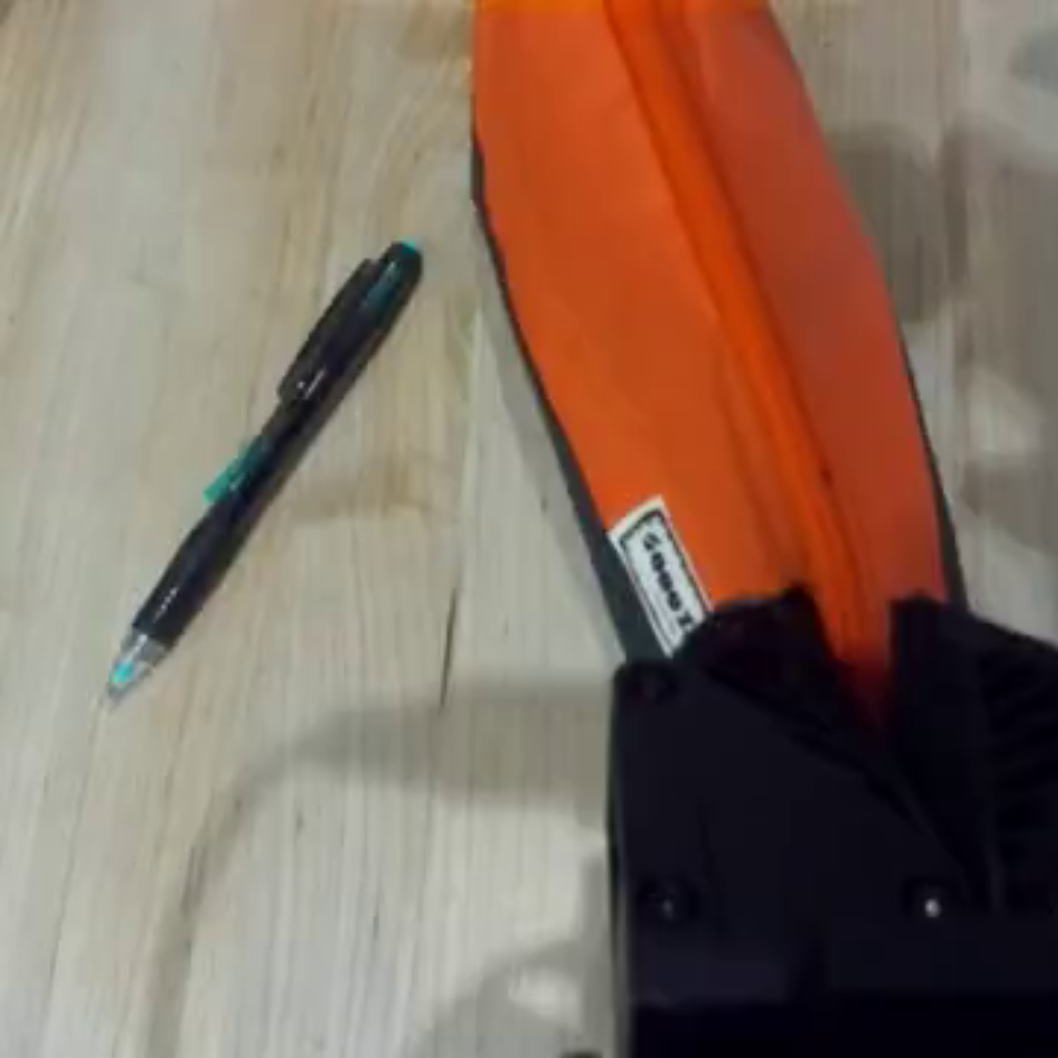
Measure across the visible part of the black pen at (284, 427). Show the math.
True span ≈ 14.6 cm
Opposite edges: (106, 690), (408, 245)
Span in pixels = √((408 − 106)² + (690 − 245)²) = 538 px
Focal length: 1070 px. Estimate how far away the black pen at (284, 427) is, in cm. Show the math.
Depth = focal length × true span ÷ span in pixels = 1070 × 14.6 ÷ 538 = 29.0 cm
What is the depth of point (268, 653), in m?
0.282
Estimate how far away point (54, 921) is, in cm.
26.8
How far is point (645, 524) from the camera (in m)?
0.213
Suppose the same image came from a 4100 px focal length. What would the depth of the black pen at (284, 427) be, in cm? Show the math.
Depth = focal length × true span ÷ span in pixels = 4100 × 14.6 ÷ 538 = 111.3 cm
